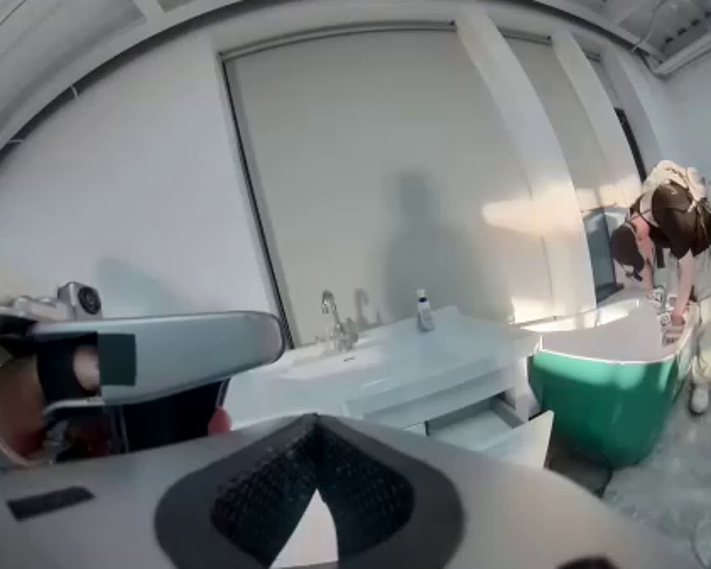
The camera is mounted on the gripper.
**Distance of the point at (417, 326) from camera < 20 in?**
No.

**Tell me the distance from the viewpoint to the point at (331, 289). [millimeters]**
Roughly 1138 mm.

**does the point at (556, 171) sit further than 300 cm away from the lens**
No.

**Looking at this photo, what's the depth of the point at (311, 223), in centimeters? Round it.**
Somewhere near 113 cm.

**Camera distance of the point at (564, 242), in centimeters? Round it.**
Its depth is about 118 cm.

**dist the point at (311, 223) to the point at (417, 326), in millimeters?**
Looks like 645 mm.

